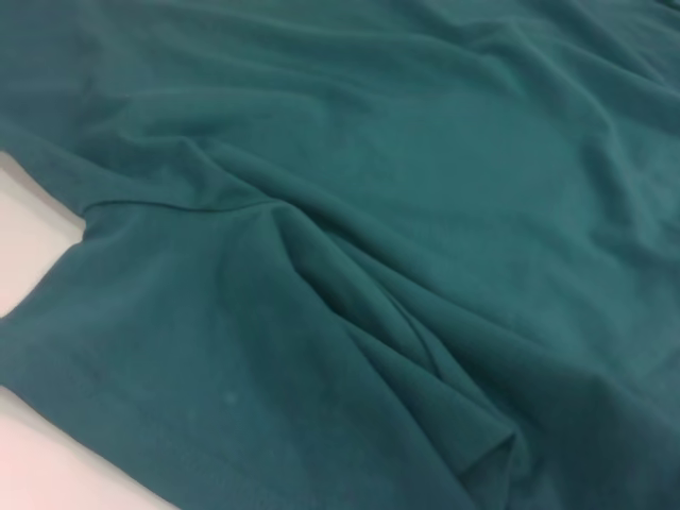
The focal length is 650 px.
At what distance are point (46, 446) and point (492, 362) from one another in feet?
0.511

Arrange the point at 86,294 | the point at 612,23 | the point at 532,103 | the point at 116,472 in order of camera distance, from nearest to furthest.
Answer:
the point at 116,472
the point at 86,294
the point at 532,103
the point at 612,23

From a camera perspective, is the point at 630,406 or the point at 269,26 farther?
the point at 269,26

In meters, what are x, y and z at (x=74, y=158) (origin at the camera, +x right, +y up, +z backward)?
(-0.111, 0.044, -0.282)

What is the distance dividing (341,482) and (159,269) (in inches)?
4.20

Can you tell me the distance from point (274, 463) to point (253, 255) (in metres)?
0.084

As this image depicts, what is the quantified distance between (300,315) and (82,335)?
0.077 meters

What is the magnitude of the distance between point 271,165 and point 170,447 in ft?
0.439

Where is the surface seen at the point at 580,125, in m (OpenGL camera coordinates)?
(0.133, 0.072, -0.352)

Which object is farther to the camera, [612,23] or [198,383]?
[612,23]

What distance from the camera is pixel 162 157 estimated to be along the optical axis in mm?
288

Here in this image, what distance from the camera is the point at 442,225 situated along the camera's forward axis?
0.285 m

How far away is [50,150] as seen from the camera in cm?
28.4

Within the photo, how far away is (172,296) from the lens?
0.805ft

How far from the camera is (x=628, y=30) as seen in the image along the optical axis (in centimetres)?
43.7

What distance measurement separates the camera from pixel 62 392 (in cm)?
21.5

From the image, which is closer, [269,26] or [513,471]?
[513,471]

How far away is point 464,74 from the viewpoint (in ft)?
1.218

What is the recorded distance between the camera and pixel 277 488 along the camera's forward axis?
0.682 feet

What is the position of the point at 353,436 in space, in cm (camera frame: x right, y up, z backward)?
(0.7, -6.0, -21.9)

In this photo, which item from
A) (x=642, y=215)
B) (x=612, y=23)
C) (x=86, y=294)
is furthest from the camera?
(x=612, y=23)

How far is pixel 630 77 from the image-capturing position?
396 millimetres

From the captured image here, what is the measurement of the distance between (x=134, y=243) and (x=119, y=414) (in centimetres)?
7.2
